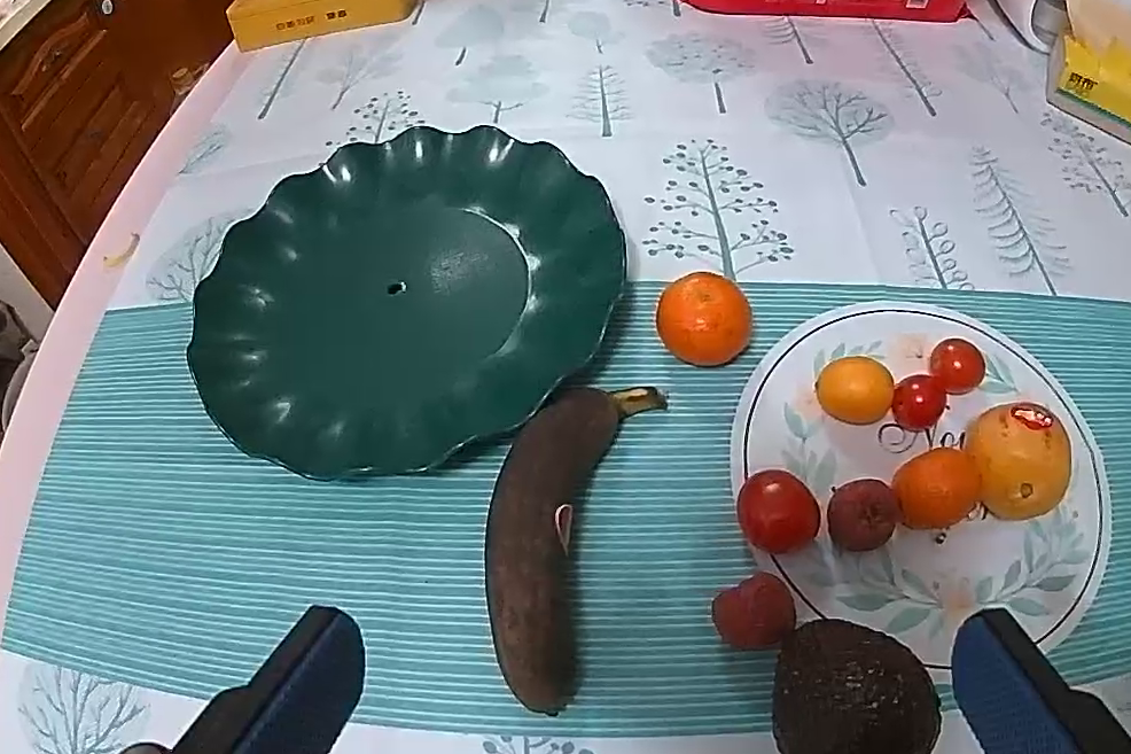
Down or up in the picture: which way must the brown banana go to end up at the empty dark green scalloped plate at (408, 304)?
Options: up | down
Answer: up
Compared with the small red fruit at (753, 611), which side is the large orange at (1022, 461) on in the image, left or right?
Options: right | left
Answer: right
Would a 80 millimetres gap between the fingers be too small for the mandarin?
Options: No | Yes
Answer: No
